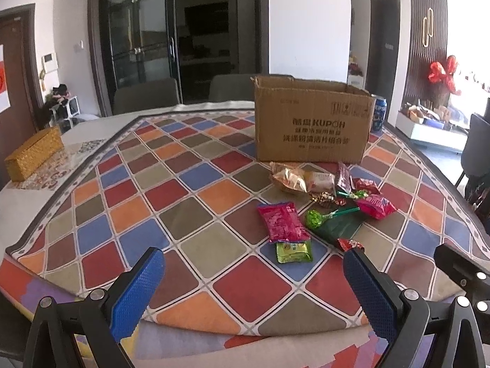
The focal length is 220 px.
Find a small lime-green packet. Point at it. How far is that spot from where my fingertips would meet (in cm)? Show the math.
Where the fingertips would meet: at (253, 244), depth ≈ 13.1 cm
Small lime-green packet: at (293, 252), depth ≈ 24.5 cm
Forward = object depth - fingertip depth = 24.5 - 13.1 = 11.4 cm
Right of the fingertips ≈ 4.8 cm
Down from the fingertips ≈ 4.2 cm
Distance = √(forward² + right² + down²) = √(11.4² + 4.8² + 4.2²) = 13.1 cm
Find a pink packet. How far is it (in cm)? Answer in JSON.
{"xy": [282, 222], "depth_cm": 28.2}
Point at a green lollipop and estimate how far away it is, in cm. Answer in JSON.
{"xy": [314, 218], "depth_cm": 27.9}
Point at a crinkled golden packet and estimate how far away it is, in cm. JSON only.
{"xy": [289, 178], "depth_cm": 33.4}
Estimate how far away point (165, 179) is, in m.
0.393
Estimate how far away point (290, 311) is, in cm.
19.5
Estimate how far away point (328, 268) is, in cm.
23.8
